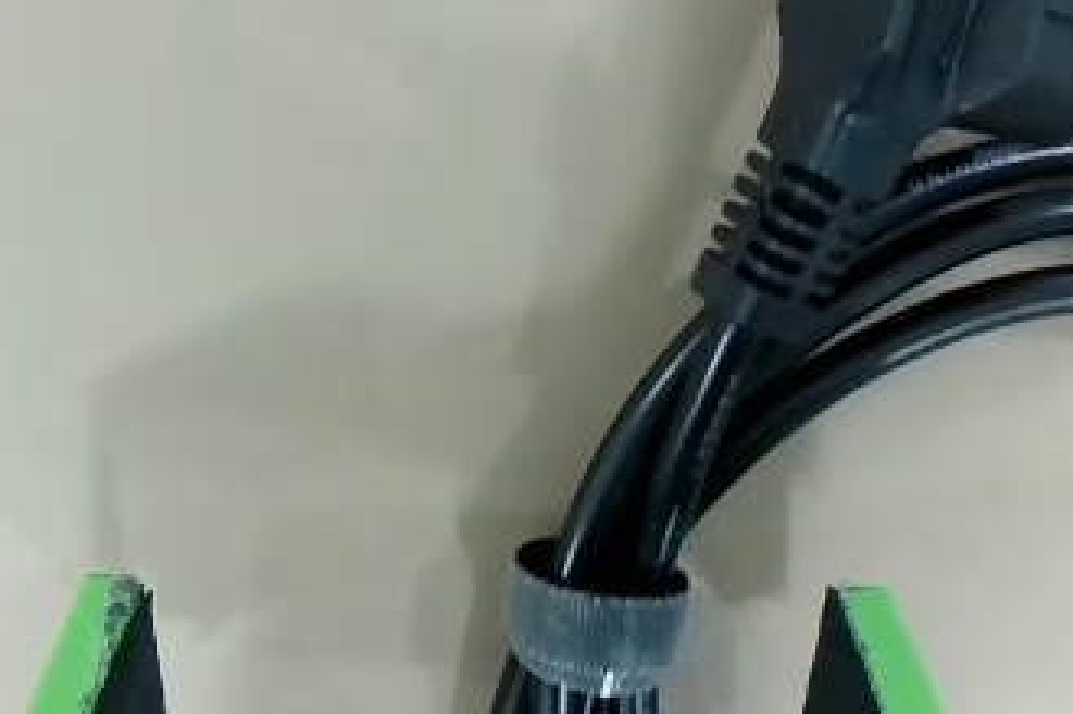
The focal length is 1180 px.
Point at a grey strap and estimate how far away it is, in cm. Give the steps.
Pixel: (608, 643)
Endpoints: (508, 601), (679, 645)
Size in pixels = sqrt((679 - 508)^2 + (645 - 601)^2) = 177 px
Real size: about 2.2 cm
Distance = focal length * real size / size in pixels = 1180 * 2.2 / 177 = 14.7 cm
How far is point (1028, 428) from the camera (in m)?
0.154
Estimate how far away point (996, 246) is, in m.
0.141
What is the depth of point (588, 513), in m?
0.141
